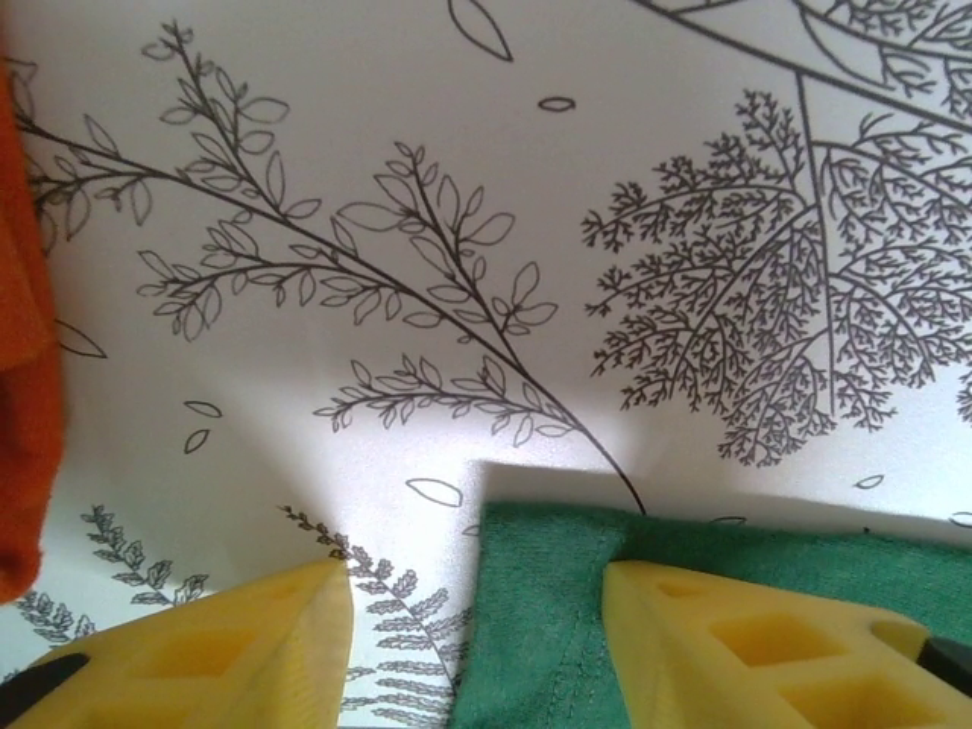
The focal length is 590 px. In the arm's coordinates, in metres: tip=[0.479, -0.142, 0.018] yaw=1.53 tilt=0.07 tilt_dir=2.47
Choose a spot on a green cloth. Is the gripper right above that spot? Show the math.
Green cloth: at (538, 672)
Where the gripper would land: (502, 581)
Error right in the image ~ 0.006 m
Error up in the image ~ -0.018 m
Image right, in the arm's axes = (cos(yaw), sin(yaw)) = (cos(1.53), sin(1.53)) = (0.041, 0.999)
Image up, in the arm's axes = (-sin(yaw), cos(yaw)) = (-0.999, 0.041)
Move = error right * image right + error up * image up = 0.006 * (0.041, 0.999) + (-0.018) * (-0.999, 0.041) = (0.018, 0.005) m
Goal = tip + move = (0.479, -0.142) + (0.018, 0.005) = (0.497, -0.137) m
Length of the move = sqrt(0.018**2 + 0.005**2) = 0.019 m
Lined up (within 0.02 m)? 0.019 < 0.02, so yes
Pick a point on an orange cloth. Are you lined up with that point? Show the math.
Orange cloth: at (32, 410)
Where the gripper would land: (502, 581)
Error right in the image ~ -0.059 m
Error up in the image ~ 0.037 m
Image right, in the arm's axes = (cos(yaw), sin(yaw)) = (cos(1.53), sin(1.53)) = (0.041, 0.999)
Image up, in the arm's axes = (-sin(yaw), cos(yaw)) = (-0.999, 0.041)
Move = error right * image right + error up * image up = -0.059 * (0.041, 0.999) + 0.037 * (-0.999, 0.041) = (-0.039, -0.057) m
Goal = tip + move = (0.479, -0.142) + (-0.039, -0.057) = (0.440, -0.199) m
Length of the move = sqrt((-0.039)**2 + (-0.057)**2) = 0.069 m
Lined up (within 0.02 m)? 0.069 >= 0.02, so no
